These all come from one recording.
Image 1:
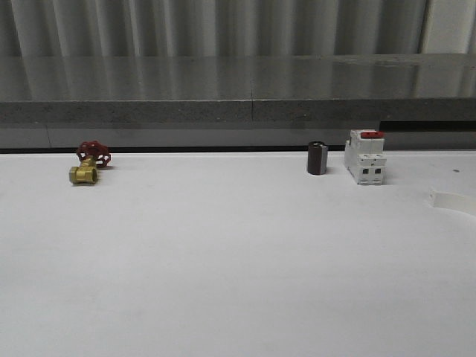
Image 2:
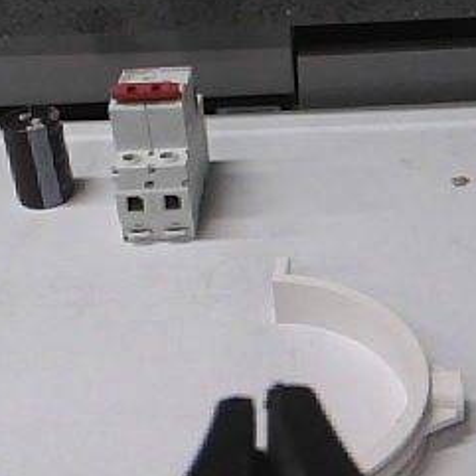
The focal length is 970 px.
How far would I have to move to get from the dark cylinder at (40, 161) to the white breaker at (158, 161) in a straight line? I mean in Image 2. Around 7.6 cm.
